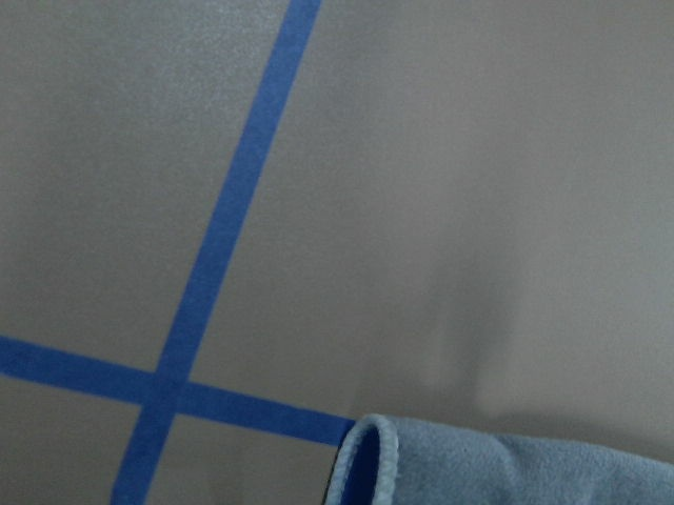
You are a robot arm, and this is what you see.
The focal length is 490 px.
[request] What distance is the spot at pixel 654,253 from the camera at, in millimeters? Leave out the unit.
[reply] 228
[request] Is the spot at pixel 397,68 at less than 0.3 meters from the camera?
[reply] Yes.
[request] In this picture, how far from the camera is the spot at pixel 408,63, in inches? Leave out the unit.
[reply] 7.1
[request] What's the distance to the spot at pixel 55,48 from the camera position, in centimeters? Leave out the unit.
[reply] 13.8
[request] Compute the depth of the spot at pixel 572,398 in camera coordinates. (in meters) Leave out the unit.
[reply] 0.207
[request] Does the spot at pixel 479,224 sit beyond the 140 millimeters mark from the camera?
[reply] Yes.
